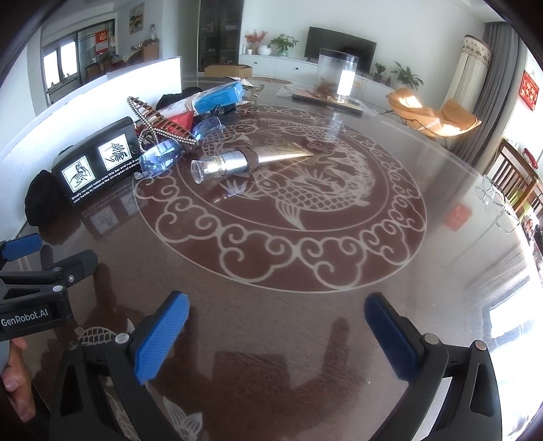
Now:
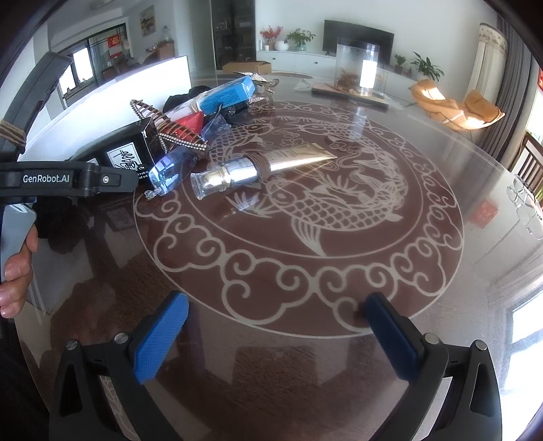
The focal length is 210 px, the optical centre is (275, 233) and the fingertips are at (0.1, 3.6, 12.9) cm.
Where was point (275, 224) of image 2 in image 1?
[262, 204]
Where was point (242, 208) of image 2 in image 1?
[234, 192]
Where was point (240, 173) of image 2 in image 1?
[233, 162]
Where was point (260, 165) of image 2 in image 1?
[250, 157]
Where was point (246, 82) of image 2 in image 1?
[238, 87]
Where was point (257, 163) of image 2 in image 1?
[248, 155]
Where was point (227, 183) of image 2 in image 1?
[223, 171]
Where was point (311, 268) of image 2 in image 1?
[293, 238]
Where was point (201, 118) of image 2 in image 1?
[191, 117]
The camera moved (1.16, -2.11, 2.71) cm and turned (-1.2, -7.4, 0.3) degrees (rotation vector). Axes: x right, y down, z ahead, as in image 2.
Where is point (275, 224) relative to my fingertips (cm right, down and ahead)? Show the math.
Same point in image 1: (262, 204)
Lens distortion: small
Corrected for the turn = (262, 204) rotated by (1.2, 7.4, -0.3) degrees = (289, 199)
Parallax in y = 199 - 224 = -25 px
Pixels from centre = 199 - 233 = -34 px
Depth = (focal length * move down - pixels from centre * move ahead) / parallax = (210 * (-2.11) - (-34) * 2.71) / (-25) = (-443.1 - (-92.14)) / (-25) = -350.96 / (-25) = 14.0 cm
Right of the camera = (x - centre x) * depth / focal length = (275 - 275) * 14.0 / 210 = 0.0 cm
Down from the camera = (y - centre y) * depth / focal length = (224 - 233) * 14.0 / 210 = -0.6 cm
From the fingertips = (right, down, depth) - fingertips = (0.0, -0.6, 14.0) - (0.1, 3.6, 12.9) = (-0.1, -4.2, 1.1) cm
Between the fingers? no
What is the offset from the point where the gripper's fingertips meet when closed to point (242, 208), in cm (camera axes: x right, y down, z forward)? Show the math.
Same point in image 1: (234, 192)
Lens distortion: small
Corrected for the turn = (234, 192) rotated by (1.2, 7.4, -0.3) degrees = (261, 188)
Parallax in y = 188 - 208 = -20 px
Pixels from centre = 188 - 233 = -45 px
Depth = (focal length * move down - pixels from centre * move ahead) / parallax = (210 * (-2.11) - (-45) * 2.71) / (-20) = (-443.1 - (-121.95)) / (-20) = -321.15 / (-20) = 16.1 cm
Right of the camera = (x - centre x) * depth / focal length = (242 - 275) * 16.1 / 210 = -2.5 cm
Down from the camera = (y - centre y) * depth / focal length = (208 - 233) * 16.1 / 210 = -1.9 cm
From the fingertips = (right, down, depth) - fingertips = (-2.5, -1.9, 16.1) - (0.1, 3.6, 12.9) = (-2.6, -5.5, 3.2) cm
Between the fingers? no
